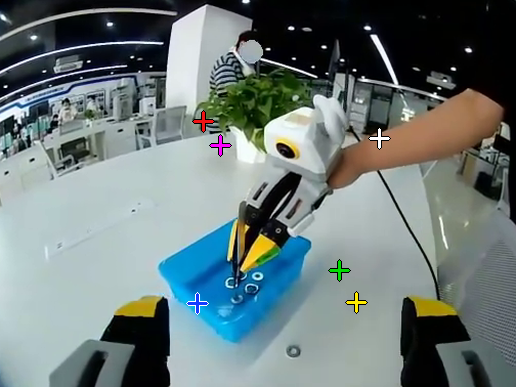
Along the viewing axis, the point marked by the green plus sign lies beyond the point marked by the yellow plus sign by 6 centimeters.
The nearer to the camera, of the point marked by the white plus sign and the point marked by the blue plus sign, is the point marked by the blue plus sign.
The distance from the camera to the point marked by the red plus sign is 64 centimeters.
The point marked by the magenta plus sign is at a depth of 101 centimeters.
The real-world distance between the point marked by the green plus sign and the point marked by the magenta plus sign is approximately 85 centimeters.
